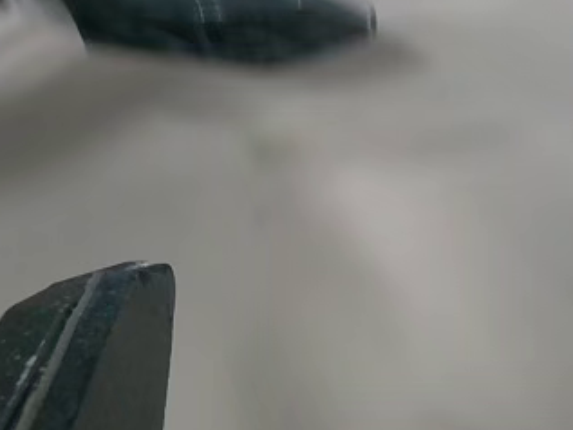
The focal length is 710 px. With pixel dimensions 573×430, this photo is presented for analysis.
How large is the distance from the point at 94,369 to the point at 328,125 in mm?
132

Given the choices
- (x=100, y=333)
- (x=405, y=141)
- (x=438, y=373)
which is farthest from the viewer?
(x=405, y=141)

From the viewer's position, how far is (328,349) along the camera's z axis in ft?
0.443

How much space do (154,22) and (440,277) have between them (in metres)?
0.110

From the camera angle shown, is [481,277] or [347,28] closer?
[481,277]

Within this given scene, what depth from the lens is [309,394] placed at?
0.127m

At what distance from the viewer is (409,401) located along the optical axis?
12.1cm

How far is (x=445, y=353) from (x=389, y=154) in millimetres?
64

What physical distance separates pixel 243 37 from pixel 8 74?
13.6 centimetres

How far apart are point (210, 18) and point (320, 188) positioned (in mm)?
57

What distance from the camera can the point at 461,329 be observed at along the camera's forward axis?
0.129m

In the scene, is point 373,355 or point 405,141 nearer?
point 373,355

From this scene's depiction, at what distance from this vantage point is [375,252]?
153mm

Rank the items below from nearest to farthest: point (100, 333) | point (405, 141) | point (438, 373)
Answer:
point (100, 333), point (438, 373), point (405, 141)

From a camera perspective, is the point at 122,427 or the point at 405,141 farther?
the point at 405,141

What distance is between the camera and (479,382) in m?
0.119

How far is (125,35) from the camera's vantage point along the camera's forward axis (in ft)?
0.675

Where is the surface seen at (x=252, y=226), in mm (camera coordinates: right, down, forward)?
(-8, 3, 172)

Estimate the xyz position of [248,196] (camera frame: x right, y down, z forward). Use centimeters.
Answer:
(-0.9, -0.5, 18.0)

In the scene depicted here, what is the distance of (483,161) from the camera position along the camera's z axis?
0.164 meters

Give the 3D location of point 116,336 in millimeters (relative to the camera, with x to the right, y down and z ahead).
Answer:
(-17, 13, 74)

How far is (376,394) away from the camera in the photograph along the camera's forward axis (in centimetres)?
12.4

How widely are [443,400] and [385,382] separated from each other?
0.011m
